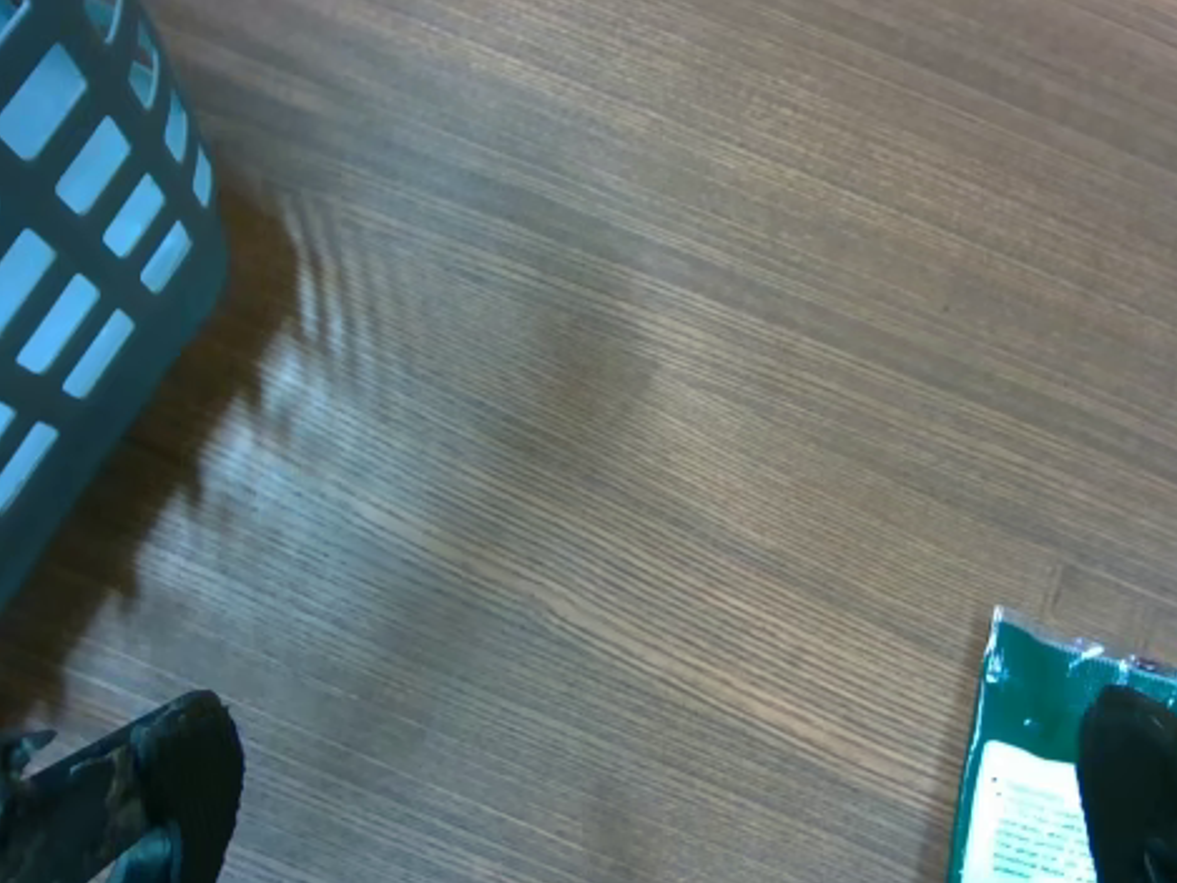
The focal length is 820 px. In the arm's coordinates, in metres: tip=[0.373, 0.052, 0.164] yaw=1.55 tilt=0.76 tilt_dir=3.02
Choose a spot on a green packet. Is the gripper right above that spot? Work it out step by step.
Green packet: pixel (1022, 856)
Going straight down, the gripper lands at: (605, 715)
Error right in the image ≈ 0.133 m
Error up in the image ≈ -0.042 m
Image right, in the arm's axes = (cos(yaw), sin(yaw)) = (cos(1.55), sin(1.55)) = (0.021, 1.000)
Image up, in the arm's axes = (-sin(yaw), cos(yaw)) = (-1.000, 0.021)
Move = error right × image right + error up × image up = 0.133 × (0.021, 1.000) + (-0.042) × (-1.000, 0.021) = (0.045, 0.132) m
Goal = tip + move = (0.373, 0.052) + (0.045, 0.132) = (0.418, 0.184) m
Distance to move = √(0.045² + 0.132²) = 0.139 m
Lined up (within 0.02 m)? 0.139 ≥ 0.02, so no
